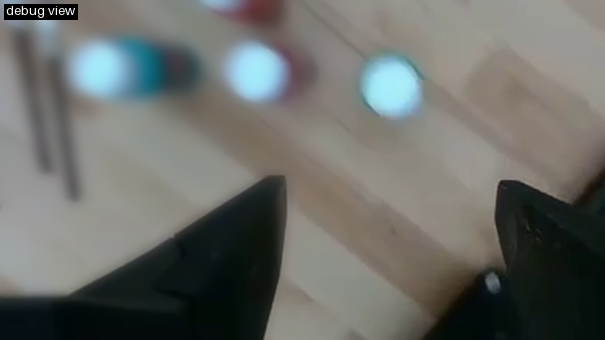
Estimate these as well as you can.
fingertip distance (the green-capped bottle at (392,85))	5 in.
